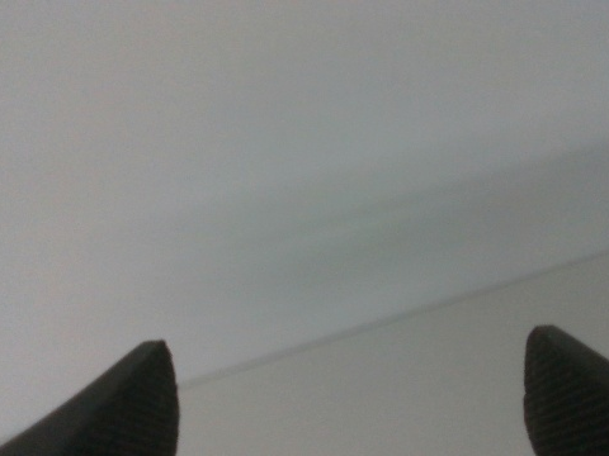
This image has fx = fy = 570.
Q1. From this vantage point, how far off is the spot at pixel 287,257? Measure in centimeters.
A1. 57.0 centimeters or so.

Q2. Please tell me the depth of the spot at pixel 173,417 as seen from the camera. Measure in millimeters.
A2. The spot at pixel 173,417 sits about 115 millimeters away.

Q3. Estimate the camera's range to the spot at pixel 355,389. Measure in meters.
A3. Depth: 0.593 meters.

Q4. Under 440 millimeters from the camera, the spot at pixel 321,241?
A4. No.

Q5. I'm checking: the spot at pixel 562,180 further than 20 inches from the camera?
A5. Yes.

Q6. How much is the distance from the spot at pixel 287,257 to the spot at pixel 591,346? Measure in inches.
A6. Roughly 13.5 inches.

